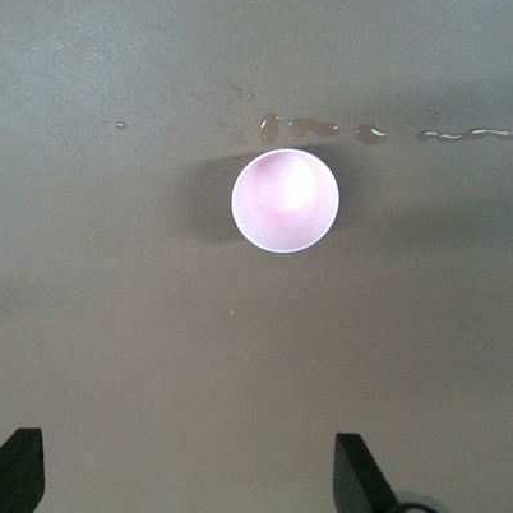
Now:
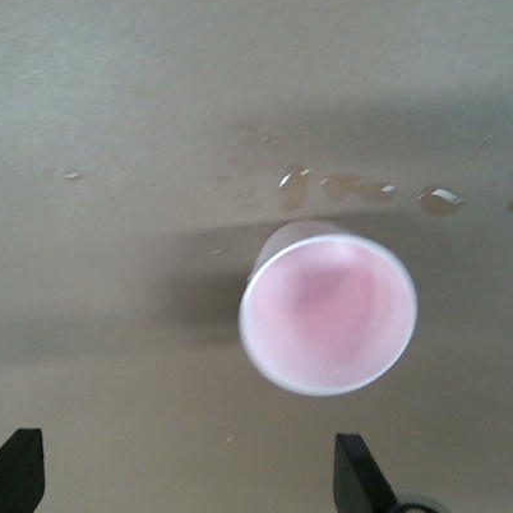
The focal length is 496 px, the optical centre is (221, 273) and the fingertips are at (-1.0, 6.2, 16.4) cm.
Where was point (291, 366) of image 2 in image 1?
[266, 239]
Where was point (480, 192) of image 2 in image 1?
[398, 127]
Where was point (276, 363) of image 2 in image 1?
[259, 240]
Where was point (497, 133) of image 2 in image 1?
[406, 86]
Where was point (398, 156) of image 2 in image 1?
[340, 104]
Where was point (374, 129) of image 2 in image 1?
[322, 86]
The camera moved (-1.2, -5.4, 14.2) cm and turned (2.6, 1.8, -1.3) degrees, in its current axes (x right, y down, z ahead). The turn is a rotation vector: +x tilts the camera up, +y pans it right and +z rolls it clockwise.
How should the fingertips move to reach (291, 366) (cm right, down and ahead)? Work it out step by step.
In image 1: (266, 239)
Lens distortion: small
With the camera's turn undone = (266, 239) rotated by (-2.6, -1.8, 1.3) degrees = (251, 262)
Shift in y = 262 - 366 = -104 px
Pixels from centre = 262 - 273 = -11 px
Depth = (focal length * move down - pixels from centre * move ahead) / shift = (496 * (-5.4) - (-11) * 14.2) / (-104) = (-2678.4 - (-156.2)) / (-104) = -2522.2 / (-104) = 24.3 cm
Right of the camera = (x - centre x) * depth / focal length = (291 - 221) * 24.3 / 496 = 3.4 cm
Down from the camera = (y - centre y) * depth / focal length = (366 - 273) * 24.3 / 496 = 4.6 cm
From the fingertips = (right, down, depth) - fingertips = (3.4, 4.6, 24.3) - (-1.0, 6.2, 16.4) = (4.4, -1.6, 7.9) cm
Between the fingers? no
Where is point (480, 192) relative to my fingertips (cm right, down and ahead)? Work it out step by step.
In image 1: (398, 127)
Lens distortion: small
With the camera's turn undone = (398, 127) rotated by (-2.6, -1.8, 1.3) degrees = (382, 156)
Shift in x = 382 - 480 = -98 px
Pixels from centre = 382 - 221 = 161 px
Depth = (focal length * move right - pixels from centre * move ahead) / shift = (496 * (-1.2) - 161 * 14.2) / (-98) = (-595.2 - 2286.2) / (-98) = -2881.4 / (-98) = 29.4 cm
Right of the camera ≈ 15.5 cm
Down from the camera ≈ -4.9 cm
From the fingertips = (right, down, depth) - fingertips = (15.5, -4.9, 29.4) - (-1.0, 6.2, 16.4) = (16.5, -11.1, 13.0) cm
Between the fingers? no
